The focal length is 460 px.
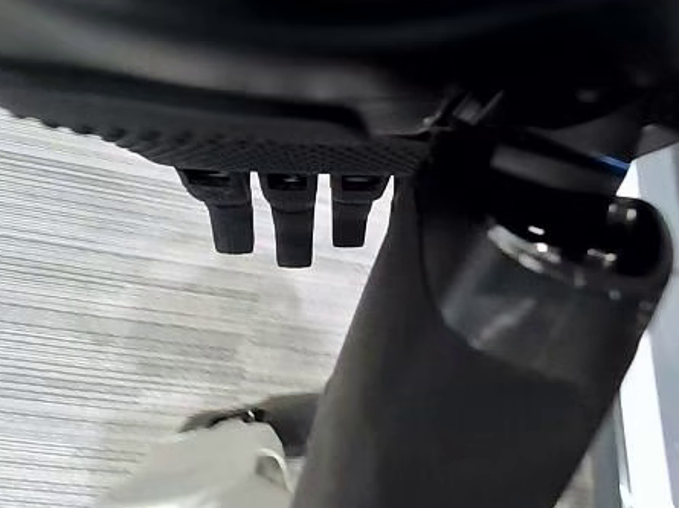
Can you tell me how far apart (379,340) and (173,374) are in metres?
0.539

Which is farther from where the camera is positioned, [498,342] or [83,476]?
[83,476]

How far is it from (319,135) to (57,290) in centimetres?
60.2

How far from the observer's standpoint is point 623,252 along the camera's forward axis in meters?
0.066

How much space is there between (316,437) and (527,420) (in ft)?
0.179

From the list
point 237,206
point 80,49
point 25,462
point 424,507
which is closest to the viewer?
point 80,49

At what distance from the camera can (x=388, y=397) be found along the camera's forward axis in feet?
0.285

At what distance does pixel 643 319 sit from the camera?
0.063 m

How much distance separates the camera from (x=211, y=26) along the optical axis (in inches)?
2.13

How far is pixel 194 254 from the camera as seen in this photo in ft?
1.967

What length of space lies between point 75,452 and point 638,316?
0.619m

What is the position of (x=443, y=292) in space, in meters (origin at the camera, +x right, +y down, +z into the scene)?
(0.016, 0.006, 0.072)

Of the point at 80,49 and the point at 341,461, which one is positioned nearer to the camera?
the point at 80,49

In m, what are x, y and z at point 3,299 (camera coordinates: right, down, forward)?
(-0.386, 0.052, 0.561)

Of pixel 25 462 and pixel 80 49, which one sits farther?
pixel 25 462

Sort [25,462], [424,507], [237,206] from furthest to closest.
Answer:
1. [25,462]
2. [237,206]
3. [424,507]

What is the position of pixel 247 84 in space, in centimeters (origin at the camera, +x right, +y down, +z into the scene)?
(-1.2, -2.2, 6.1)

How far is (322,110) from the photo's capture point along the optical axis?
6.4 centimetres

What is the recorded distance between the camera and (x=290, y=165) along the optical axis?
0.281 feet

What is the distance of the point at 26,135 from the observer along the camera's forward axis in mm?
598

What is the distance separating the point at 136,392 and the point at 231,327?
125 millimetres

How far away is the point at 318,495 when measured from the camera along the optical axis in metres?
0.108

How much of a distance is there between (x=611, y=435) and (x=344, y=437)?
67.7cm
